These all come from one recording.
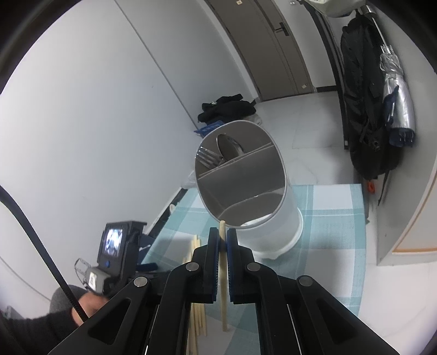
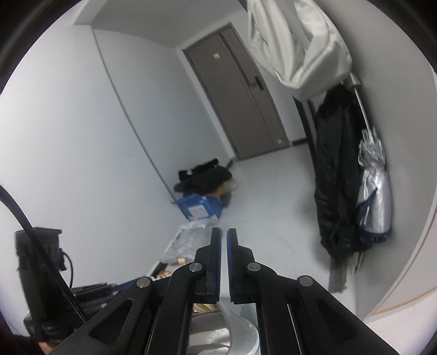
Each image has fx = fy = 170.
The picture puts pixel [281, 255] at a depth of 0.86 meters.
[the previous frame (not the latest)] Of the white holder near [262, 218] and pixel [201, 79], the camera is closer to the white holder near [262, 218].
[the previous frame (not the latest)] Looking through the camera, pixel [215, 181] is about 0.22 meters away.
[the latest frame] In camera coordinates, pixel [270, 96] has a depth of 1.95 meters.
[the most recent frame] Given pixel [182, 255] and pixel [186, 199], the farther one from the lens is pixel [186, 199].
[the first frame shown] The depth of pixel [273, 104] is 1.99 meters.
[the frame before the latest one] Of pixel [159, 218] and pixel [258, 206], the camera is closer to pixel [258, 206].
